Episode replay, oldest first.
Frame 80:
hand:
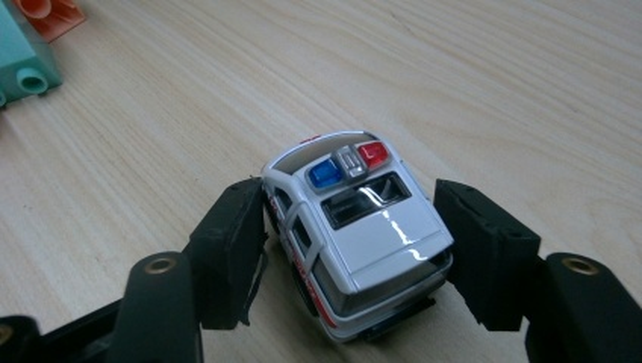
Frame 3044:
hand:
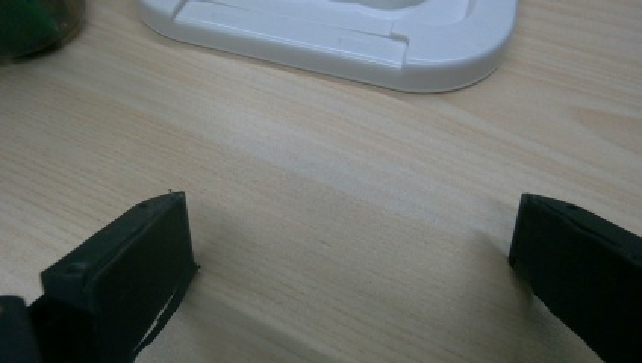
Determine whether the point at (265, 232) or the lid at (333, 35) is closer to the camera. The nearer one is the point at (265, 232).
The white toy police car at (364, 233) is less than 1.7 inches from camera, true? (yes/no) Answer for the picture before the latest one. No.
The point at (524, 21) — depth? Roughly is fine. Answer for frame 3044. The point at (524, 21) sits about 6 inches away.
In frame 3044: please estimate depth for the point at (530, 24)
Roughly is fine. It's about 6 inches away.
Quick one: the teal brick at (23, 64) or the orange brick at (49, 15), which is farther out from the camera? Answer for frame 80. The orange brick.
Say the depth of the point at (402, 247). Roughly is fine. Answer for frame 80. I'd say 3 inches.
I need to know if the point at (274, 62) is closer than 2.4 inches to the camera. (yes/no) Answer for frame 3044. No.
